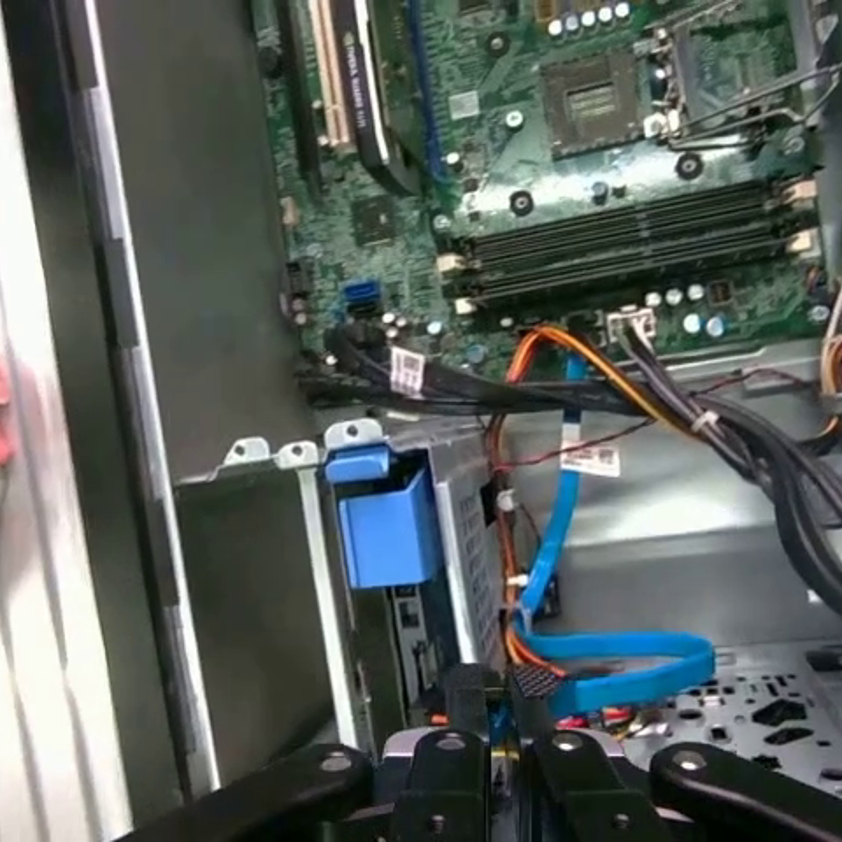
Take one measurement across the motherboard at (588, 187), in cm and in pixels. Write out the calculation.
Actual size ≈ 24.6 cm
Edges: (278, 187), (814, 187)
Size in the image = 814 − 278 = 536 px
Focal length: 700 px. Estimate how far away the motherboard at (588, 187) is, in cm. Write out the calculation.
Distance from the camera = focal length × actual size / size in the image = 700 × 24.6 / 536 = 32.1 cm
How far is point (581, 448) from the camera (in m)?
0.28
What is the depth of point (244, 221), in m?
0.31
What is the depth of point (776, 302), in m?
0.30
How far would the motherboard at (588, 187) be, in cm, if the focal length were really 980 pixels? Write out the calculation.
Distance from the camera = focal length × actual size / size in the image = 980 × 24.6 / 536 = 45.0 cm
